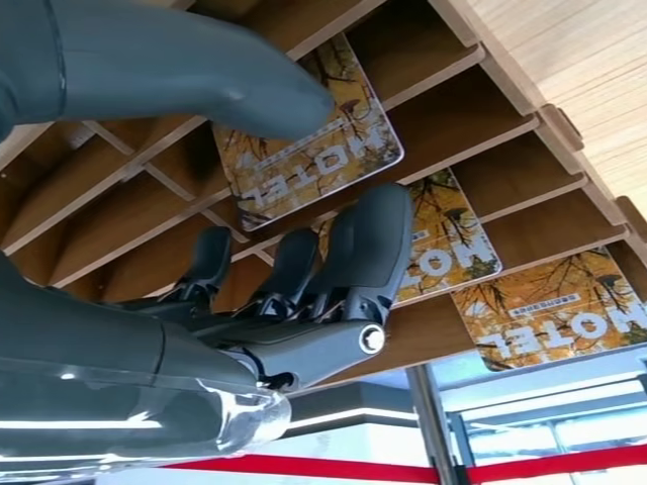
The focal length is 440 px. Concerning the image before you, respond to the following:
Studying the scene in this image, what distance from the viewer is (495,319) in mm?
175

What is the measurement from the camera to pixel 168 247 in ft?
0.594

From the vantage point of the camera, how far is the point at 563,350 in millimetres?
165

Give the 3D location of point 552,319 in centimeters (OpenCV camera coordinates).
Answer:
(8.7, 2.9, 16.9)

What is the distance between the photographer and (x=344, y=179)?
12.5cm

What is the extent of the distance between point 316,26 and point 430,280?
8.6 cm

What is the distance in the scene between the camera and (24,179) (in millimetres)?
187

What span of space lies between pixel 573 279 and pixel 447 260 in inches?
2.32

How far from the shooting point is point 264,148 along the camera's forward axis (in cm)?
13.9

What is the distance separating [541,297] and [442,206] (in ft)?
0.190

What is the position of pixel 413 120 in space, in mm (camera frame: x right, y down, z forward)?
(31, -42, 152)

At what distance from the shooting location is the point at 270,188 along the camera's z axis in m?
0.135

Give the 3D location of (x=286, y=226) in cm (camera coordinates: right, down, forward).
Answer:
(-1.3, -0.6, 15.7)

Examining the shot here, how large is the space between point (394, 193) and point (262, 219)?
41 millimetres

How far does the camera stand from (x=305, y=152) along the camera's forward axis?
0.133m

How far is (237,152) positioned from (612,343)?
0.149 metres

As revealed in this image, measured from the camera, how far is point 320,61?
0.465ft

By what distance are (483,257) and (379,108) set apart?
5.8 centimetres
